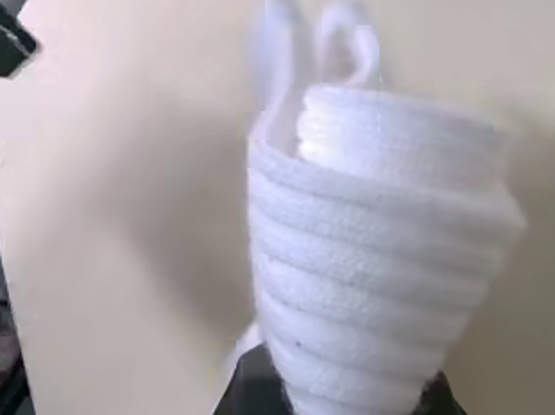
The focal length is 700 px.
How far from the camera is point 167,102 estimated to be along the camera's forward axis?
32.5 cm

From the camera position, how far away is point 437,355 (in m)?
0.07

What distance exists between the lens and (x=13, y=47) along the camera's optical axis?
180 millimetres

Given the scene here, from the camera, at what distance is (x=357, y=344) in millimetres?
64

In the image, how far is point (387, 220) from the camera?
0.06m

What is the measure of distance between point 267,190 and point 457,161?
0.02 meters

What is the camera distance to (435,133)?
0.220 ft

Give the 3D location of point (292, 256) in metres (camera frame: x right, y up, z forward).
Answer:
(0.001, -0.005, 0.066)

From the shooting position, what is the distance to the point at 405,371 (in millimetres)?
64

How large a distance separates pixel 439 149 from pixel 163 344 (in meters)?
0.19

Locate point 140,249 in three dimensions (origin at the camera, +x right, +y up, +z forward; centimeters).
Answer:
(-5.6, -1.7, 28.2)

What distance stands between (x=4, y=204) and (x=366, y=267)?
0.42 meters

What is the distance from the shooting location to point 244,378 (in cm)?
7.1

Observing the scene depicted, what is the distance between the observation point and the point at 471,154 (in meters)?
0.07

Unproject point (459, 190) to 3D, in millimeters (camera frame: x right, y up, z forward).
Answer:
(17, 2, 66)

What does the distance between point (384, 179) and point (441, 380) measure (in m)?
0.02
